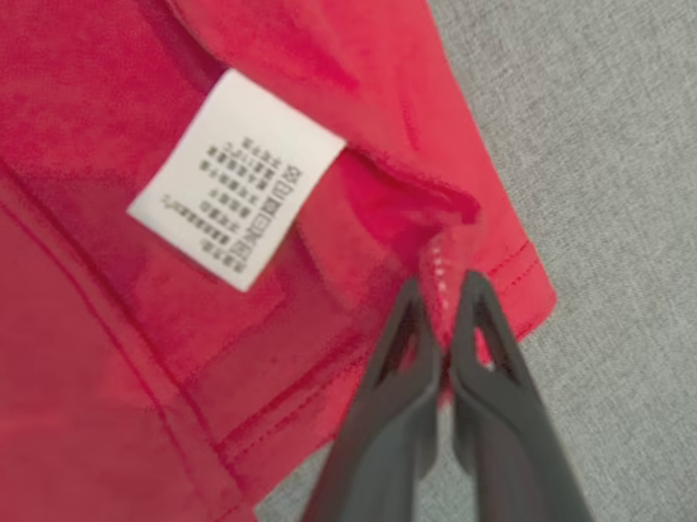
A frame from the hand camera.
Query: I need to know: is the surface at column 263, row 196 over 10 inches from the camera?
Result: no
Query: Which is nearest the camera out of the surface at column 127, row 122 and the surface at column 590, row 257?
Result: the surface at column 127, row 122
Query: Is the surface at column 103, row 313 more than 8 inches from where the picture was taken?
Result: no
Query: What is the distance between the surface at column 127, row 122 and the surface at column 29, row 234, measured point to point? Round it. Don't use digits.
Result: one inch
Query: The surface at column 136, row 3 and the surface at column 263, row 196: distance? Round it. Don't use digits.
Result: two inches
Query: Tell me the distance between the camera and the surface at column 29, row 234. Round it. Don't use digits.
Result: five inches
